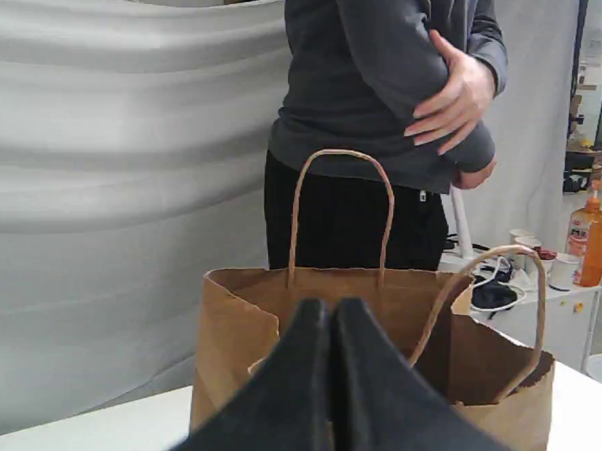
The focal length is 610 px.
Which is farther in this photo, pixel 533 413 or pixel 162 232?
pixel 162 232

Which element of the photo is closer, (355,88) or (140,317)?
(355,88)

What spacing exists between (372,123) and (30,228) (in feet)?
2.022

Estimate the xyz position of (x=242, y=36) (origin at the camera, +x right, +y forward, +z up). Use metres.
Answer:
(-0.113, 1.179, 0.367)

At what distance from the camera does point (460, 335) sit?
1.371 feet

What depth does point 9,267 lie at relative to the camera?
1.096 meters

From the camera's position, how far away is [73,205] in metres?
1.109

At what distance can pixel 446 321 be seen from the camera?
0.429 m

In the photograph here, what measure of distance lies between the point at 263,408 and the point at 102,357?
1.253m

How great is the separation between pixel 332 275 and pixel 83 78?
76.1 centimetres

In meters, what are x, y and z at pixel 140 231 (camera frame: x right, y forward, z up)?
(-0.309, 1.195, -0.011)

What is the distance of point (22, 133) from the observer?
103.6 centimetres

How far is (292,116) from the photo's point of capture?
1.029 m

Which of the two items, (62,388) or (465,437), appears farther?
(62,388)

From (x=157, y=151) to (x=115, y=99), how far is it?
12.2 cm

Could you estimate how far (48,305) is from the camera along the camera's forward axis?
1.158 m

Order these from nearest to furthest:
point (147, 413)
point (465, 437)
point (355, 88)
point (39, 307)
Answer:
point (465, 437)
point (147, 413)
point (355, 88)
point (39, 307)

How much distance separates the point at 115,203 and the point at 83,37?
0.296m

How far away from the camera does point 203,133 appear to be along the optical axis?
3.941ft

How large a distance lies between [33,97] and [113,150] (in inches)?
6.09

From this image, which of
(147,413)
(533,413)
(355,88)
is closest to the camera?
(533,413)

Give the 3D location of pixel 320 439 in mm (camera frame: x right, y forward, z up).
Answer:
(2, 70, -24)

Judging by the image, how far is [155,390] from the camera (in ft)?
4.317
